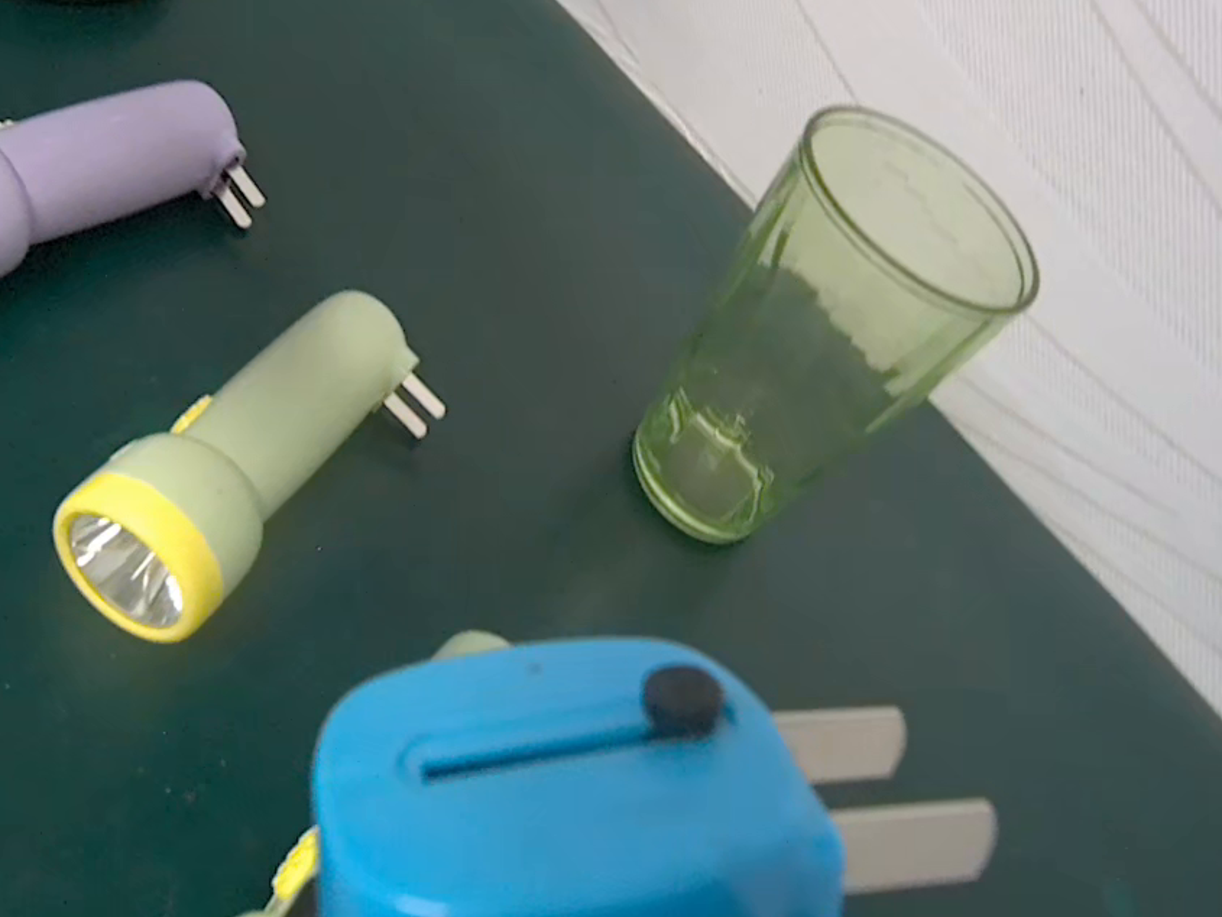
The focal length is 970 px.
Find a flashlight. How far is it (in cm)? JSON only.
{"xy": [158, 525], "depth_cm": 25.4}
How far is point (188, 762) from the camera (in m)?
0.26
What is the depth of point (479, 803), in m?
0.07
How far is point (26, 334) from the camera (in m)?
0.32
